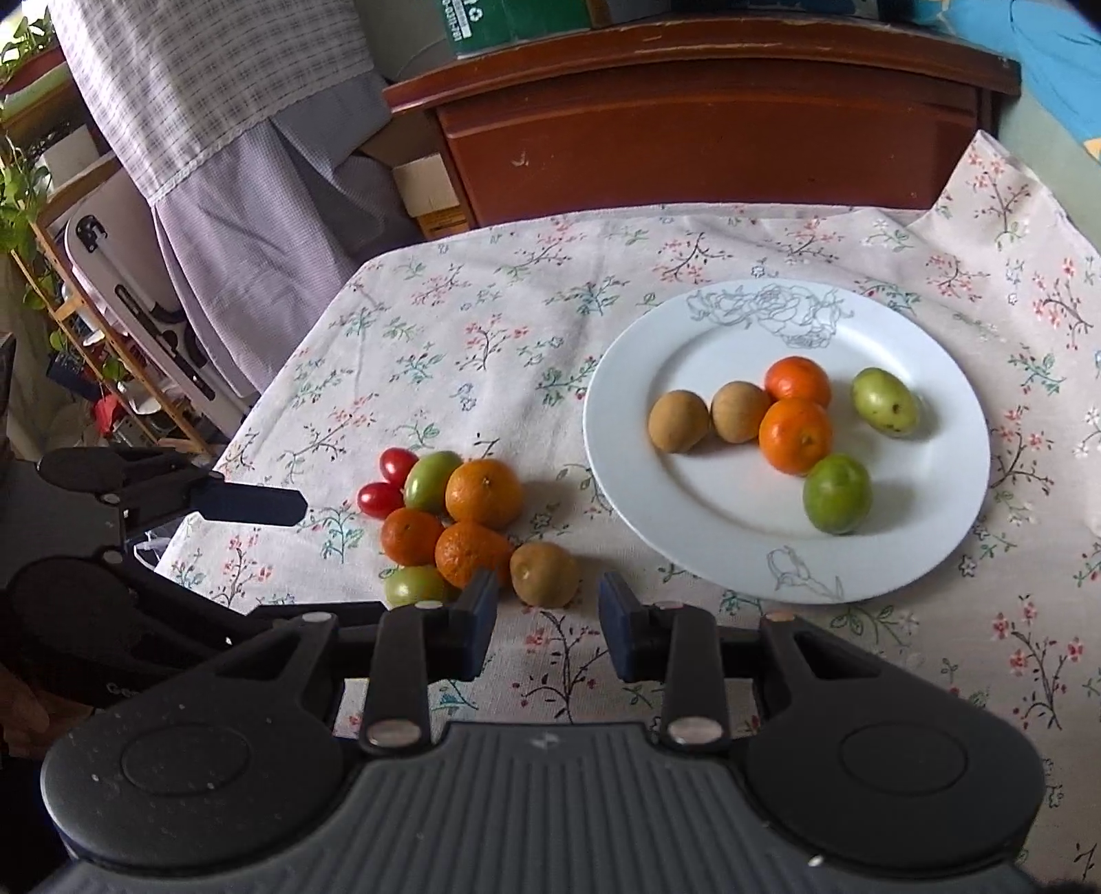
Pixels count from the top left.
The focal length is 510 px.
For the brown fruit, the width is 2.7 cm.
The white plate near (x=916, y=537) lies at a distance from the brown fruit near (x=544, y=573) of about 15.2 cm.
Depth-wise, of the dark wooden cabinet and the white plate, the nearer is the white plate.
